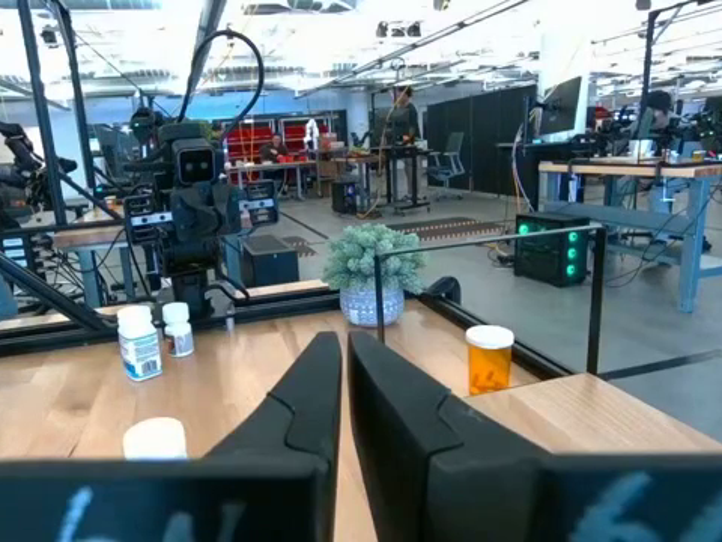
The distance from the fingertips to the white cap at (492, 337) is 41.0 centimetres.
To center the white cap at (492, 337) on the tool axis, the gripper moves 17.3 centimetres right and 17.4 centimetres down.
